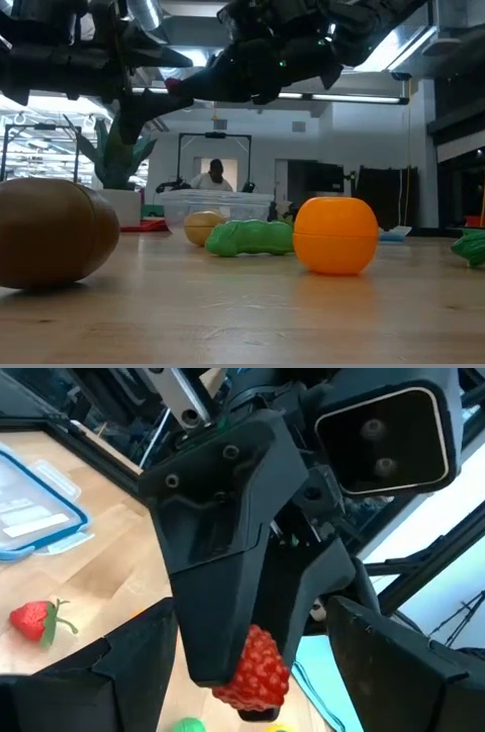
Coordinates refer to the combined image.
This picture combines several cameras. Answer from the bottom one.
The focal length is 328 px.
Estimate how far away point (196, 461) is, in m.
0.114
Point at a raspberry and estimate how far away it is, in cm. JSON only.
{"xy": [254, 671], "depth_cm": 8.7}
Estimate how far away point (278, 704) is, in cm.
8.8
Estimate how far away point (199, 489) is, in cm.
12.0
